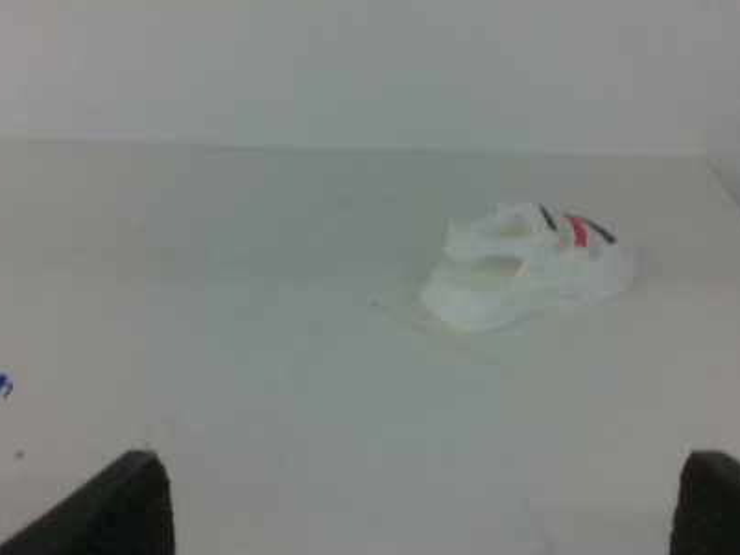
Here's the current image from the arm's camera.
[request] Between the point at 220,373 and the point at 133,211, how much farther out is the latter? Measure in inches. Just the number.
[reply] 5.8
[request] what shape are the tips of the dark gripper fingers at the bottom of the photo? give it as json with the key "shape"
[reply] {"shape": "rounded"}
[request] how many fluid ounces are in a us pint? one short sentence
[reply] there are 16 fluid ounces in a us pint.
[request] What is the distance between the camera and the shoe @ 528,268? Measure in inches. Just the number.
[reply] 17.0
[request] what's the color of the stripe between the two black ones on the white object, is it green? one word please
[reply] red
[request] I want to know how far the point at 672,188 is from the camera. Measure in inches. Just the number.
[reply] 22.8
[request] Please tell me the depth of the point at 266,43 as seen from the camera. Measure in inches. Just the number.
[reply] 23.9
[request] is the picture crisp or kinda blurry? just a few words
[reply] kinda blurry and grainy
